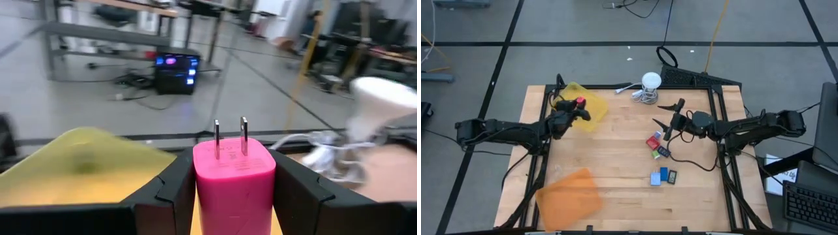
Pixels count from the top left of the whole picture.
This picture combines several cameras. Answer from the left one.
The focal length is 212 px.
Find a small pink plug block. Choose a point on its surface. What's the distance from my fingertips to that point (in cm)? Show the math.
Where the fingertips would meet: at (229, 156), depth ≈ 11.0 cm
Small pink plug block: at (235, 179), depth ≈ 8.2 cm
Forward = object depth − fingertip depth = 8.2 − 11.0 = -2.8 cm
Right of the fingertips ≈ 0.0 cm
Down from the fingertips ≈ 0.4 cm
Distance = √(forward² + right² + down²) = √((-2.8)² + 0.0² + 0.4²) = 2.8 cm
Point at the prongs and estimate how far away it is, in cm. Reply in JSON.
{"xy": [244, 137], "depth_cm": 10.1}
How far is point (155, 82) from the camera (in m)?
2.344
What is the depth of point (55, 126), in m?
1.579
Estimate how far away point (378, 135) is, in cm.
34.7
